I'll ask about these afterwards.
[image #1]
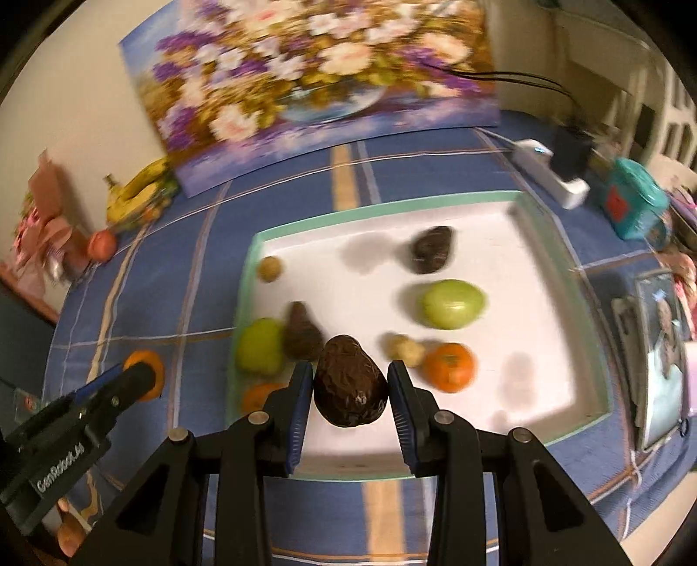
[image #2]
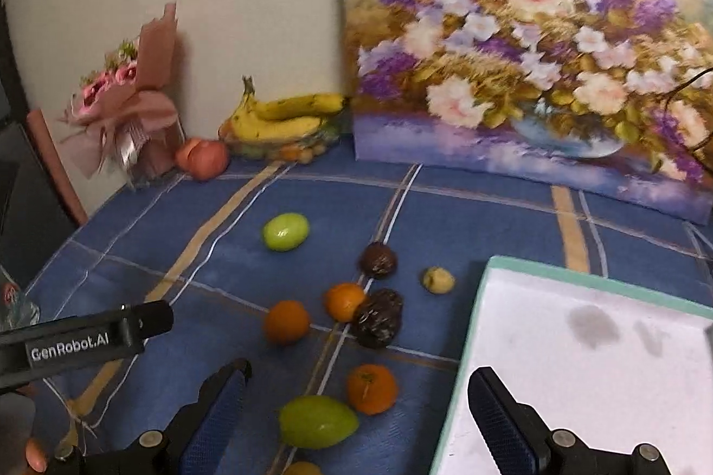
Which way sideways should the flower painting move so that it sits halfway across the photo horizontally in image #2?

left

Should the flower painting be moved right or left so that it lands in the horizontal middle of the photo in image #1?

right

